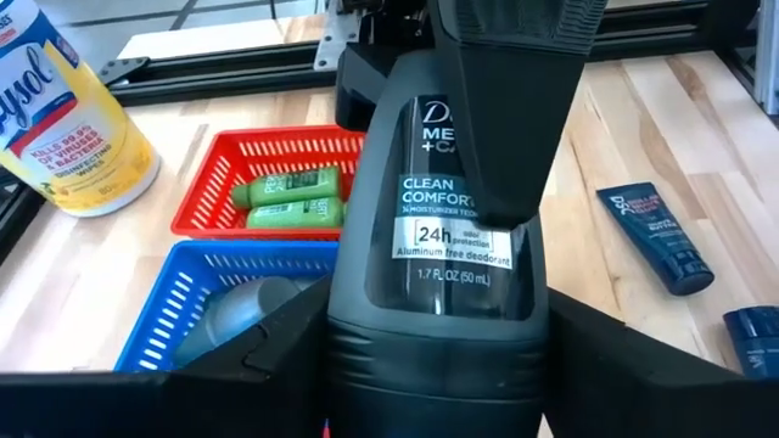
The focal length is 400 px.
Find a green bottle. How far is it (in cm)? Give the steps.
Location: (309, 184)
Opposite edges: (231, 195), (338, 181)
Span in the image = sqrt((338 - 231)^2 + (195 - 181)^2) = 108 px
Actual span ≈ 9.8 cm
Distance from the camera = focal length * actual span / span in the image = 400 * 9.8 / 108 = 36.3 cm
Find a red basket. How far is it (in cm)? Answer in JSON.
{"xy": [250, 153], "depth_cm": 36.7}
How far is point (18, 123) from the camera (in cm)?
29.9
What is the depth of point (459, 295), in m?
0.074
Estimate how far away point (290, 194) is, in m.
0.340
